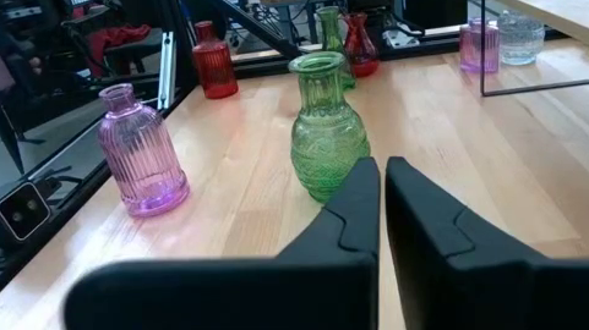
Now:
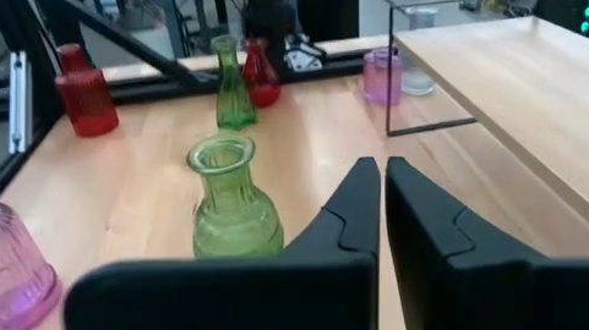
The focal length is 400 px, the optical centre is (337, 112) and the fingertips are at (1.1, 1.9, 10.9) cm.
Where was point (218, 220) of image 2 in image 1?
[312, 124]
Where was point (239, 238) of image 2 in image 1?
[329, 140]
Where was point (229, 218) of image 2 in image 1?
[322, 122]
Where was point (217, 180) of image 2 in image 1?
[312, 82]
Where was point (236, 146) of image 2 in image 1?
[329, 58]
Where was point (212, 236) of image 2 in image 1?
[306, 138]
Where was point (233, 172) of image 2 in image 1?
[326, 73]
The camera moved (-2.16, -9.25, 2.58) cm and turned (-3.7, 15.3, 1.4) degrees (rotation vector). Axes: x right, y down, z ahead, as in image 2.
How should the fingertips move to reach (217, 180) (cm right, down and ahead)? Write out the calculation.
Same point in image 1: (312, 82)
Lens distortion: small
Without the rotation = (312, 82) rotated by (3.7, -15.3, -1.4) degrees = (198, 55)
Disparity in y = 55 - 180 = -125 px
Pixels from centre = 55 - 112 = -57 px
Depth = (focal length * move down - pixels from centre * move ahead) / disparity = (400 * (-9.25) - (-57) * 2.58) / (-125) = (-3700 - (-147.06)) / (-125) = -3552.94 / (-125) = 28.4 cm
Right of the camera = (x - centre x) * depth / focal length = (217 - 337) * 28.4 / 400 = -8.5 cm
Down from the camera = (y - centre y) * depth / focal length = (180 - 112) * 28.4 / 400 = 4.8 cm
Offset = (right, down, depth) - fingertips = (-8.5, 4.8, 28.4) - (1.1, 1.9, 10.9) = (-9.6, 2.9, 17.5) cm
Is that point where the fingertips would close? no
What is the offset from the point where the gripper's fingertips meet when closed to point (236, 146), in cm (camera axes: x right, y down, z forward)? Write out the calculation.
Same point in image 1: (329, 58)
Lens distortion: small
Without the rotation = (329, 58) rotated by (3.7, -15.3, -1.4) degrees = (216, 30)
Disparity in y = 30 - 146 = -116 px
Pixels from centre = 30 - 112 = -82 px
Depth = (focal length * move down - pixels from centre * move ahead) / disparity = (400 * (-9.25) - (-82) * 2.58) / (-116) = (-3700 - (-211.56)) / (-116) = -3488.44 / (-116) = 30.1 cm
Right of the camera = (x - centre x) * depth / focal length = (236 - 337) * 30.1 / 400 = -7.6 cm
Down from the camera = (y - centre y) * depth / focal length = (146 - 112) * 30.1 / 400 = 2.6 cm
Offset = (right, down, depth) - fingertips = (-7.6, 2.6, 30.1) - (1.1, 1.9, 10.9) = (-8.7, 0.7, 19.2) cm
Is that point where the fingertips would close? no
